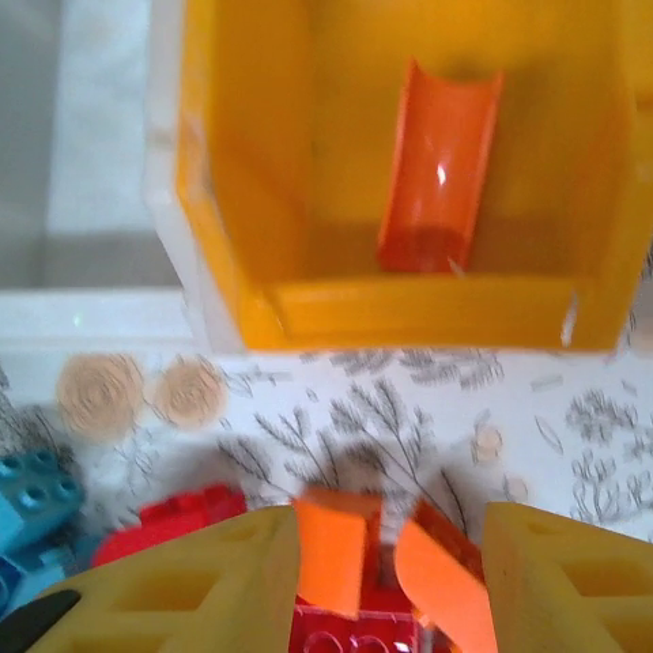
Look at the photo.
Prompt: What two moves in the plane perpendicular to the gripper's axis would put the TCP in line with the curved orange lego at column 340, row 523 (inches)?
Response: 0.6 inches to the left, 2.3 inches down

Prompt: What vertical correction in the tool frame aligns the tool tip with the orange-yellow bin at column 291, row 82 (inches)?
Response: 2.8 inches up

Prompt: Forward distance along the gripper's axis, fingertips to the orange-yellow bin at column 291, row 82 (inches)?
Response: 5.5 inches

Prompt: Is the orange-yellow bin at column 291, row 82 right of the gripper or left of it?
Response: Left

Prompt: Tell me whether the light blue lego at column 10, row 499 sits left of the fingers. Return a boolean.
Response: True

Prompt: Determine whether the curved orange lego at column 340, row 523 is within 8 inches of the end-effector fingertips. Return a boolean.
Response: True

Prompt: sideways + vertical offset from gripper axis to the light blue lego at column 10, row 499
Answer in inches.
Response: 5.4 inches to the left, 2.6 inches down

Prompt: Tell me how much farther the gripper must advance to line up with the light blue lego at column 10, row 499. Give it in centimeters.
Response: 7.8 centimeters

